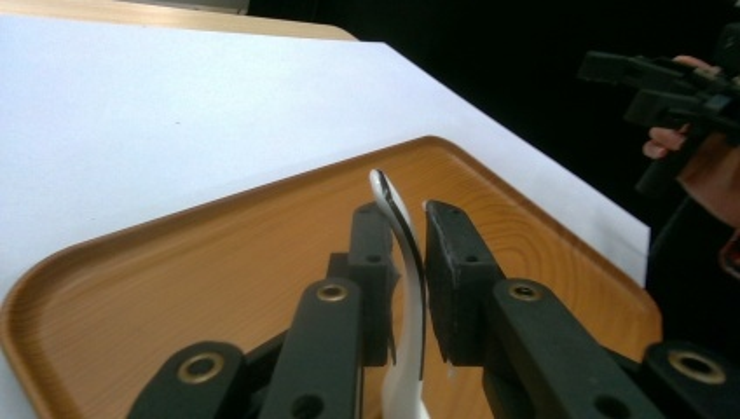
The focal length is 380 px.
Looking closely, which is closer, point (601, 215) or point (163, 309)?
point (163, 309)

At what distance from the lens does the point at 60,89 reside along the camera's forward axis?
0.242 m

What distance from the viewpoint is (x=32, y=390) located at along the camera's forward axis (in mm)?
119

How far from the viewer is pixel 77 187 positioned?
195 millimetres

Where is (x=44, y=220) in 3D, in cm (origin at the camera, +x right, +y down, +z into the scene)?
(-15.2, 0.5, 17.5)

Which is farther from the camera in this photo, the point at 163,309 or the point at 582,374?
the point at 163,309

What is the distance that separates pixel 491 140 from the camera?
1.700 ft

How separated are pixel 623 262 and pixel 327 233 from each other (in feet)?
1.116

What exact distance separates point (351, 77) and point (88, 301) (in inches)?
15.18

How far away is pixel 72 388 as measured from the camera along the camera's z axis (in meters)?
0.132

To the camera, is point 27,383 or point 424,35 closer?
point 27,383

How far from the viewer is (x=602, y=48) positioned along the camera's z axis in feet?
3.292

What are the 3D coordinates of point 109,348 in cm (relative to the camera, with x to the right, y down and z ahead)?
(-10.1, 5.3, 14.5)

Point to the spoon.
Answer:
(412, 295)

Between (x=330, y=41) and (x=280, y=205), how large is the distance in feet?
1.258

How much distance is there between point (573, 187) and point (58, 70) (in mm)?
554

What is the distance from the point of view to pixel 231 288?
0.185 m

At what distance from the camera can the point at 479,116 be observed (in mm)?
574
